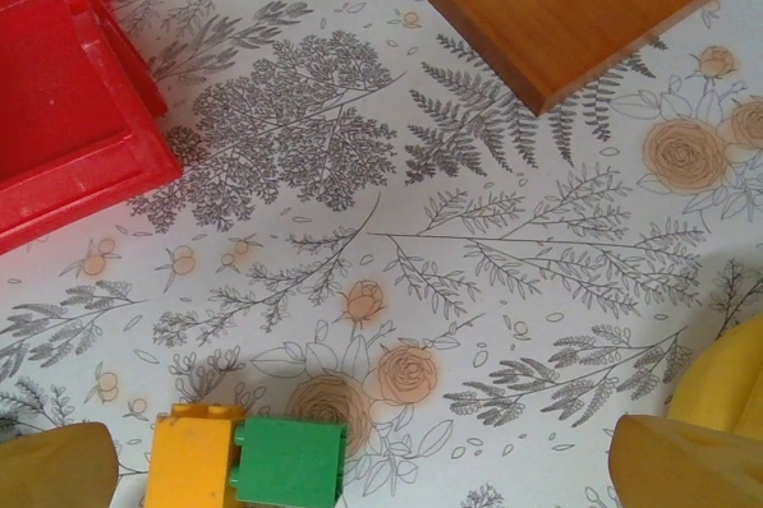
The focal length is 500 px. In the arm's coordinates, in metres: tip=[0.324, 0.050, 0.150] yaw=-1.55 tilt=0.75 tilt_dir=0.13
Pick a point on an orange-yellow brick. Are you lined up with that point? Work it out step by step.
Orange-yellow brick: at (193, 457)
Spot straight below the gripper: (392, 426)
Offset right in the picture ≈ -0.078 m
Offset up in the picture ≈ -0.010 m
Picture right, in the arm's axes = (cos(yaw), sin(yaw)) = (cos(-1.55), sin(-1.55)) = (0.021, -1.000)
Picture up, in the arm's axes = (-sin(yaw), cos(yaw)) = (1.000, 0.021)
Move = offset right * picture right + offset up * picture up = -0.078 * (0.021, -1.000) + (-0.010) * (1.000, 0.021) = (-0.012, 0.078) m
New position = tip + move = (0.324, 0.050) + (-0.012, 0.078) = (0.312, 0.128) m
Length of the move = sqrt((-0.012)^2 + 0.078^2) = 0.079 m
Lined up (within 0.02 m)? 0.079 >= 0.02, so no
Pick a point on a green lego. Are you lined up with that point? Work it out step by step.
Green lego: at (293, 460)
Spot straight below the gripper: (392, 426)
Offset right in the picture ≈ -0.038 m
Offset up in the picture ≈ -0.011 m
Picture right, in the arm's axes = (cos(yaw), sin(yaw)) = (cos(-1.55), sin(-1.55)) = (0.021, -1.000)
Picture up, in the arm's axes = (-sin(yaw), cos(yaw)) = (1.000, 0.021)
Move = offset right * picture right + offset up * picture up = -0.038 * (0.021, -1.000) + (-0.011) * (1.000, 0.021) = (-0.012, 0.038) m
New position = tip + move = (0.324, 0.050) + (-0.012, 0.038) = (0.312, 0.088) m
Length of the move = sqrt((-0.012)^2 + 0.038^2) = 0.040 m
Lined up (within 0.02 m)? 0.040 >= 0.02, so no
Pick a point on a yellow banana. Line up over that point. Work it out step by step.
Yellow banana: at (718, 393)
Spot straight below the gripper: (392, 426)
Offset right in the picture ≈ 0.126 m
Offset up in the picture ≈ 0.009 m
Picture right, in the arm's axes = (cos(yaw), sin(yaw)) = (cos(-1.55), sin(-1.55)) = (0.021, -1.000)
Picture up, in the arm's axes = (-sin(yaw), cos(yaw)) = (1.000, 0.021)
Move = offset right * picture right + offset up * picture up = 0.126 * (0.021, -1.000) + 0.009 * (1.000, 0.021) = (0.012, -0.126) m
New position = tip + move = (0.324, 0.050) + (0.012, -0.126) = (0.336, -0.076) m
Length of the move = sqrt(0.012^2 + (-0.126)^2) = 0.127 m
Lined up before the move (within 0.02 m)? 0.127 >= 0.02, so no
